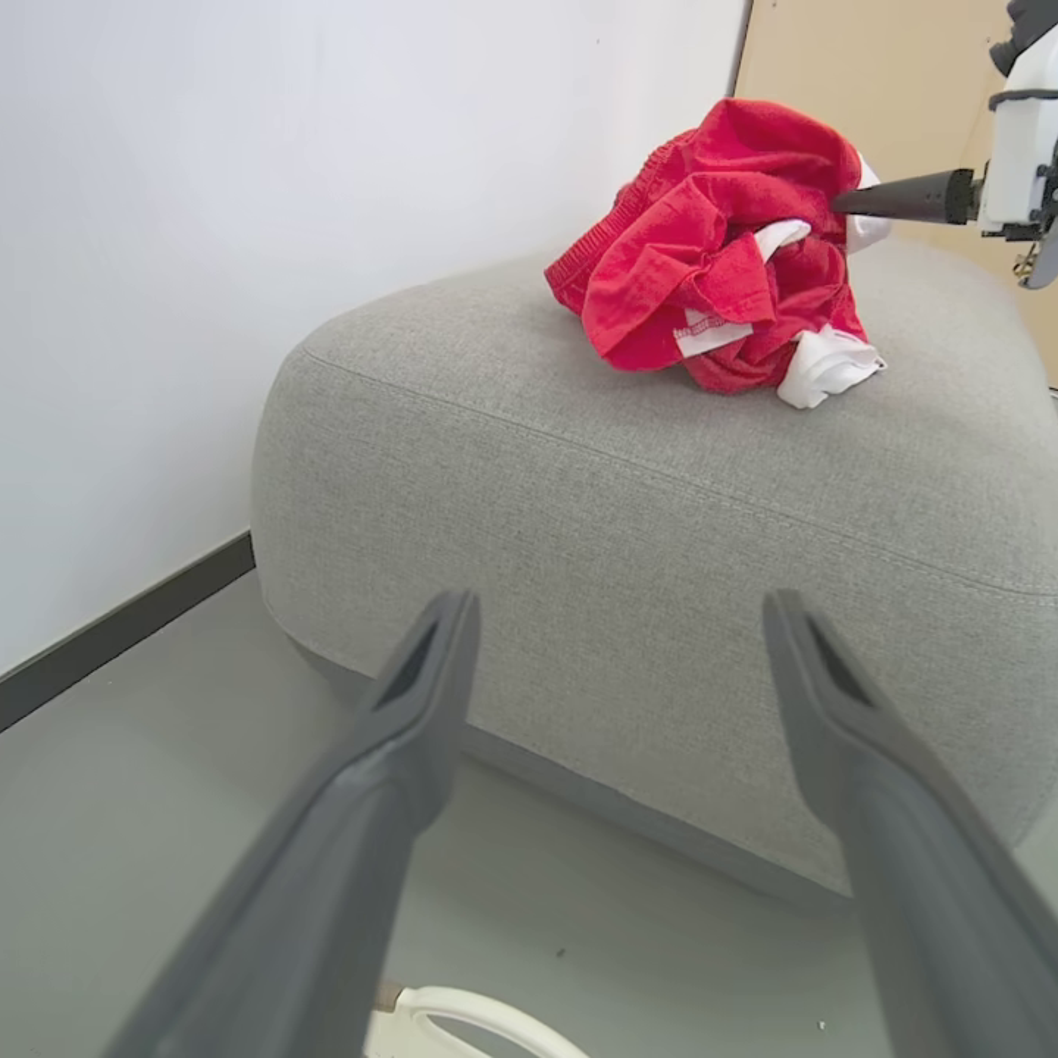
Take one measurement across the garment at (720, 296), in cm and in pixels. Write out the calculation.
Real size ~ 17.7 cm
Endpoints: (625, 370), (874, 178)
Apparent size = sqrt((874 - 625)**2 + (370 - 178)**2) = 314 px
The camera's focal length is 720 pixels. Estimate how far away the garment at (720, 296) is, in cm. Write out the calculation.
Depth = focal length * real size / apparent size = 720 * 17.7 / 314 = 40.6 cm
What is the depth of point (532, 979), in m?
0.444
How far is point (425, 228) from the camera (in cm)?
81.9
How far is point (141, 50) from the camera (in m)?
0.468
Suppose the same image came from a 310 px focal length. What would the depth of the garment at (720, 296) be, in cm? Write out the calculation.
Depth = focal length * real size / apparent size = 310 * 17.7 / 314 = 17.5 cm
